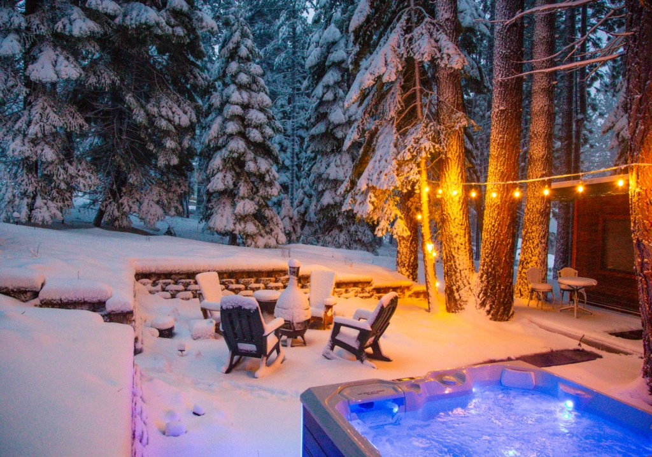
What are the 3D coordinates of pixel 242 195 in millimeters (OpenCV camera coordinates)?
(-2767, -1082, 12383)

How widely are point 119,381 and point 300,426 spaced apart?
1809mm

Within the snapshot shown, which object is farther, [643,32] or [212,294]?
[212,294]

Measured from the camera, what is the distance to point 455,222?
318 inches

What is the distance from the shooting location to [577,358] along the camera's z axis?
595cm

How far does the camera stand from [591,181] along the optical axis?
25.6ft

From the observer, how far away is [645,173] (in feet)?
13.5

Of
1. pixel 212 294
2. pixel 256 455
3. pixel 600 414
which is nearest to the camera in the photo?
pixel 256 455

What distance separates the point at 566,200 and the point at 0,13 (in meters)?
15.6

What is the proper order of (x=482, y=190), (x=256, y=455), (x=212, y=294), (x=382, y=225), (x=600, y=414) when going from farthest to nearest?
(x=482, y=190), (x=382, y=225), (x=212, y=294), (x=600, y=414), (x=256, y=455)

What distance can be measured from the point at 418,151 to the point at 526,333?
4.18 metres

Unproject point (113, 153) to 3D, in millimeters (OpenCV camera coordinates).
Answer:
(-6265, -2198, 10969)

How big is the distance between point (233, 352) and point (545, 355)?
4944 millimetres

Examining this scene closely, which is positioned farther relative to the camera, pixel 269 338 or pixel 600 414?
pixel 269 338

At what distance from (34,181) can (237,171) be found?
18.1 ft

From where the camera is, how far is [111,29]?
10.4 meters

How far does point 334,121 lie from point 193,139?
212 inches

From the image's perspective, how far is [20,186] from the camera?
934cm

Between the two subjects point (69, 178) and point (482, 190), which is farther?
point (482, 190)

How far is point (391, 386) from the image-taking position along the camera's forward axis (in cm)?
367

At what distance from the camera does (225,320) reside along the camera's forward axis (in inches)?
184

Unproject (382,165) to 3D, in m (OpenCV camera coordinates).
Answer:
(1.22, -1.37, 8.06)

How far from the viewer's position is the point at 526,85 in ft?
55.9
